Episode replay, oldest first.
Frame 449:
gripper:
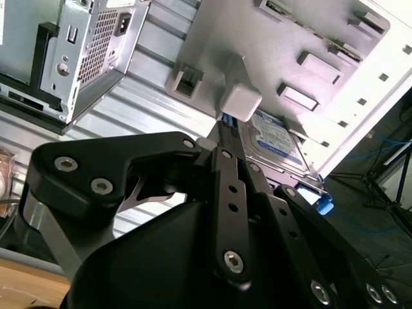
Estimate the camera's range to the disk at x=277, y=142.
29.3 cm.

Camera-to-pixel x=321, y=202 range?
25.7 cm, roughly.

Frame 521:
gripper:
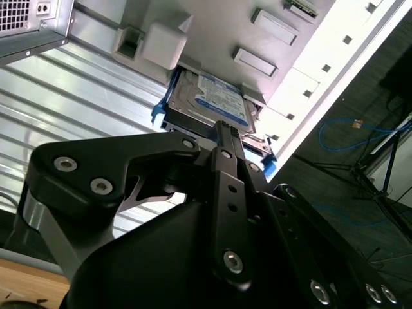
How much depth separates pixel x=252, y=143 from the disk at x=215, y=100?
About 3.5 cm further away.

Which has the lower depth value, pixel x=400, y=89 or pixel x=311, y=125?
Going with pixel x=311, y=125.

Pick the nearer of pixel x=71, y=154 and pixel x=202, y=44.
Pretty sure it's pixel x=71, y=154.

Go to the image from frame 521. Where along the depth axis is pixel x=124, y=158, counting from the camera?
Looks like 8.8 cm.

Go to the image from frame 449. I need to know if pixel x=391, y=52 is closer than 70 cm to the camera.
Yes.

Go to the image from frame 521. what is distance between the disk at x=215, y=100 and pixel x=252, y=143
Straight line: 6.6 cm.

